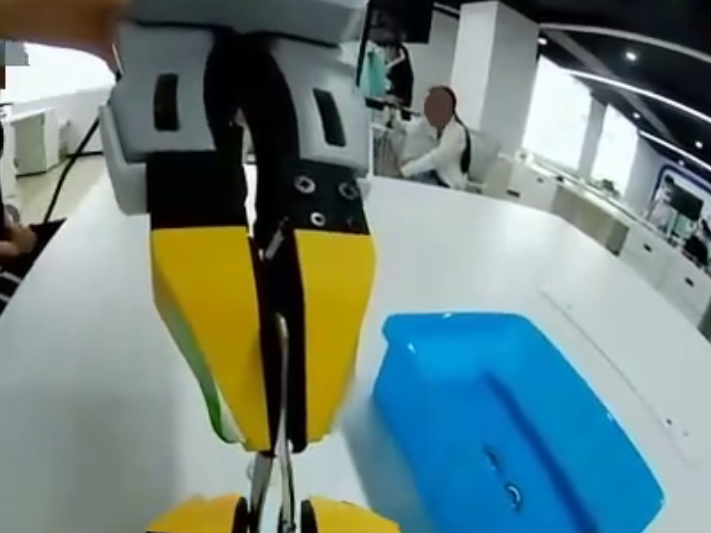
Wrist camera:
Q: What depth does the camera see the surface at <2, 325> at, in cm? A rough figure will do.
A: 18 cm
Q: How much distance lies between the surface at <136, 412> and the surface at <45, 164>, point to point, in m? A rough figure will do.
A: 4.23 m
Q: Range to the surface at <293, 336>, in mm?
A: 78 mm
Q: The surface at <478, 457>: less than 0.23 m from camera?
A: Yep
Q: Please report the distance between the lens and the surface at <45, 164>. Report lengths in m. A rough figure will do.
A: 2.86 m
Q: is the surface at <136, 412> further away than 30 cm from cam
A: Nope
